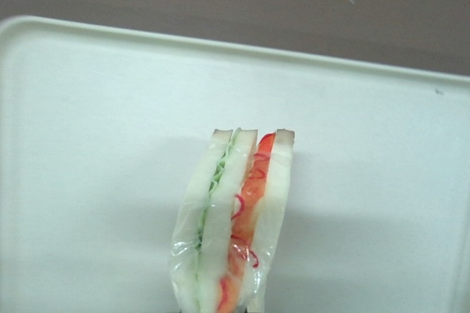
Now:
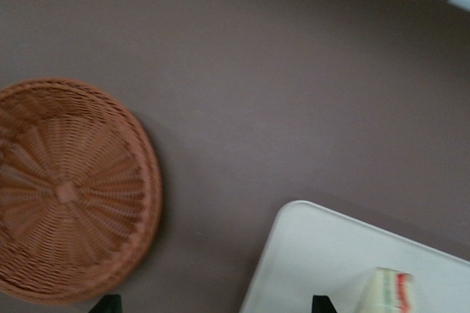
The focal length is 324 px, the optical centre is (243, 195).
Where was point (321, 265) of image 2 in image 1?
[111, 146]
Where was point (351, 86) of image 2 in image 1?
out of view
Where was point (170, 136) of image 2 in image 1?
out of view
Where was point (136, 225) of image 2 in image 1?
out of view
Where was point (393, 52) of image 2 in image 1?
out of view
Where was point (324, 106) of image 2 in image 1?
out of view
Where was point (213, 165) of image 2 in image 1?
out of view
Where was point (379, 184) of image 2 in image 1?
out of view
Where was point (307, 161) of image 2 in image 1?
out of view
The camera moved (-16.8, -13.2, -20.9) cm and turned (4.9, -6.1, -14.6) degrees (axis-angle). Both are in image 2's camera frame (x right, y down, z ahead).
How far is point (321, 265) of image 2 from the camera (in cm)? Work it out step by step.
In image 1: (111, 146)
Lens distortion: small
With the camera's turn undone = (111, 146) rotated by (-4.9, 6.1, 14.6) degrees = (163, 149)
Shift in x = 163 - 321 = -158 px
Pixels from centre = 163 - 243 = -80 px
Depth = (focal length * move right - pixels from centre * move ahead) / shift = (324 * (-16.8) - (-80) * (-20.9)) / (-158) = (-5443.2 - 1672) / (-158) = -7115.2 / (-158) = 45.0 cm
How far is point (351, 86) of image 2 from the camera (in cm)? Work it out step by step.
In image 1: out of view, so can't triangulate
Estimated depth ≈ 44.1 cm
